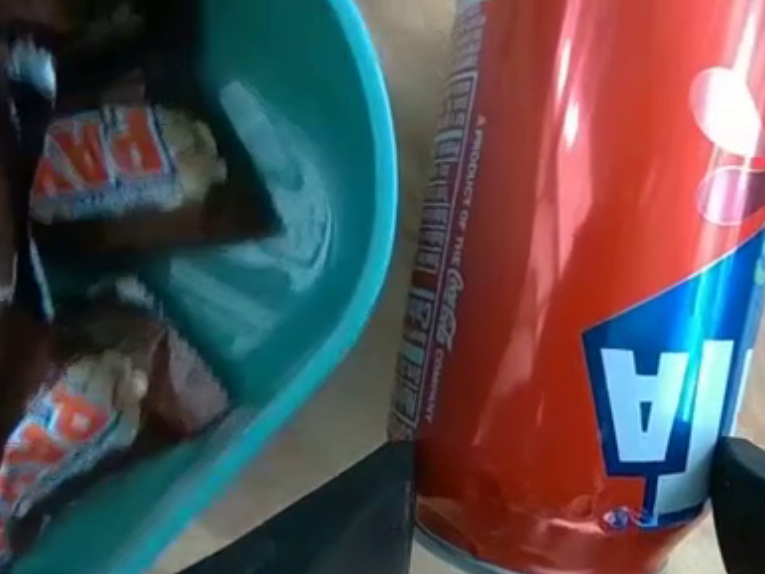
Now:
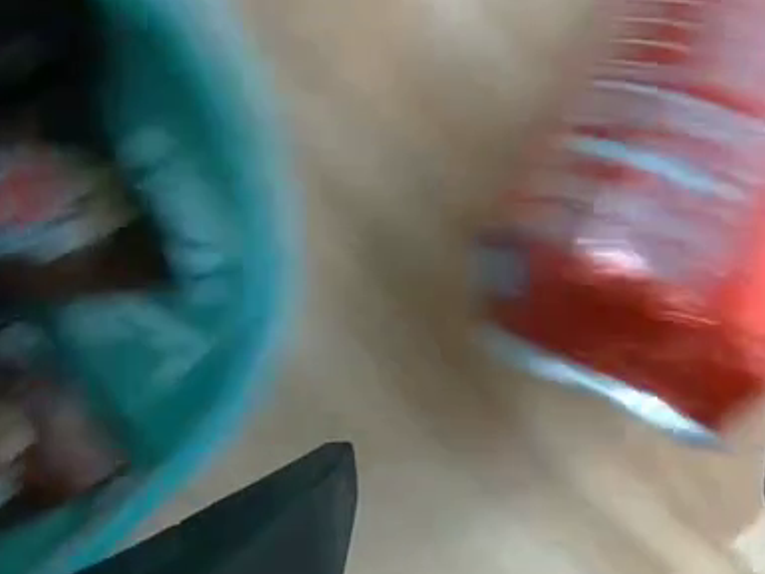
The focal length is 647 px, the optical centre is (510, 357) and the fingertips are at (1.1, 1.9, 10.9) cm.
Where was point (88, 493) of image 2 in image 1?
[204, 430]
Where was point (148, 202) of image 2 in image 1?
[246, 151]
